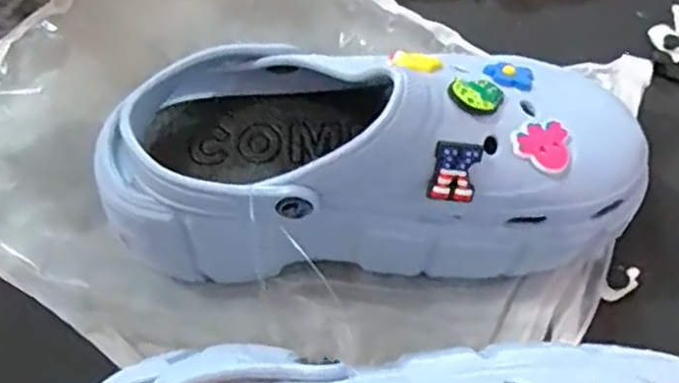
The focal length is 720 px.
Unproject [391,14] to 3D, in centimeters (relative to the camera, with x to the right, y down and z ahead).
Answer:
(3.2, -10.7, 42.9)

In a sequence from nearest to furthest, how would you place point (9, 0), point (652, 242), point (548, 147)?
point (548, 147) → point (652, 242) → point (9, 0)

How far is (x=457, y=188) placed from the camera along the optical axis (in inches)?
11.85

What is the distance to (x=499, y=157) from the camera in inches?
12.10

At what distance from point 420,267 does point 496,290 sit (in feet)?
0.15

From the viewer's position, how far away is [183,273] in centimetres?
36.1

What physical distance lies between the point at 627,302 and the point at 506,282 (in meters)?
0.06

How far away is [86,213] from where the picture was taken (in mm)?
389

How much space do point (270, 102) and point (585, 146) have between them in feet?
0.51

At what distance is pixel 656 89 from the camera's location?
17.41 inches

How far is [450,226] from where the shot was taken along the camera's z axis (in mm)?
324

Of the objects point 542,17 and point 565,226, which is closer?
point 565,226

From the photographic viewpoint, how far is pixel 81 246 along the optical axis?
0.37 meters

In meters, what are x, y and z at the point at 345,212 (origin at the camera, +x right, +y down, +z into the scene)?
(0.003, 0.009, 0.318)

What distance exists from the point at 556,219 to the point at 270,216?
12.9 centimetres

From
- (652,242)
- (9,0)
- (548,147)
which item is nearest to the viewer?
(548,147)

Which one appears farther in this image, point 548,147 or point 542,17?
point 542,17

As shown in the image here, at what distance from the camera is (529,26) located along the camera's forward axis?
1.578 feet

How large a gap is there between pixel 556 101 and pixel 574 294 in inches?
3.81

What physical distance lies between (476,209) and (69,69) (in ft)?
0.84

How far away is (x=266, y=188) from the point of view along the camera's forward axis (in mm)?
306

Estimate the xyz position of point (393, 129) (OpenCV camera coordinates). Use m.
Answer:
(0.022, -0.025, 0.285)
